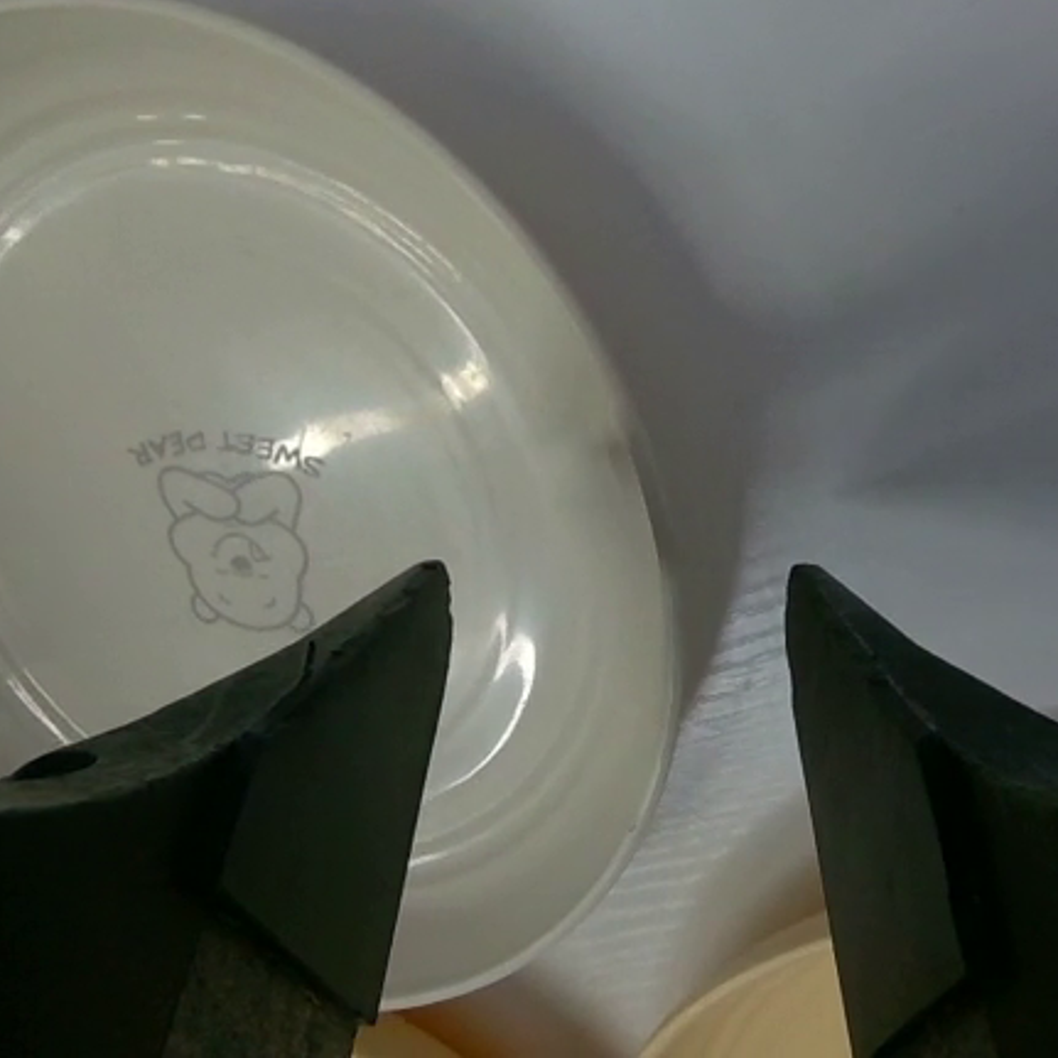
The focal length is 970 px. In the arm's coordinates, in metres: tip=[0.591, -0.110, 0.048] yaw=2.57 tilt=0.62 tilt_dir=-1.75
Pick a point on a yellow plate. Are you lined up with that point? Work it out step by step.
Yellow plate: pixel (752, 1012)
Spot straight below the gripper: (653, 532)
Error right in the picture ≈ 0.020 m
Error up in the picture ≈ -0.104 m
Picture right, in the arm's axes = (cos(yaw), sin(yaw)) = (cos(2.57), sin(2.57)) = (-0.841, 0.541)
Picture up, in the arm's axes = (-sin(yaw), cos(yaw)) = (-0.541, -0.841)
Move = error right × picture right + error up × picture up = 0.020 × (-0.841, 0.541) + (-0.104) × (-0.541, -0.841) = (0.039, 0.098) m
New position = tip + move = (0.591, -0.110) + (0.039, 0.098) = (0.630, -0.012) m
Length of the move = √(0.039² + 0.098²) = 0.105 m
Lined up (within 0.02 m)? 0.105 ≥ 0.02, so no
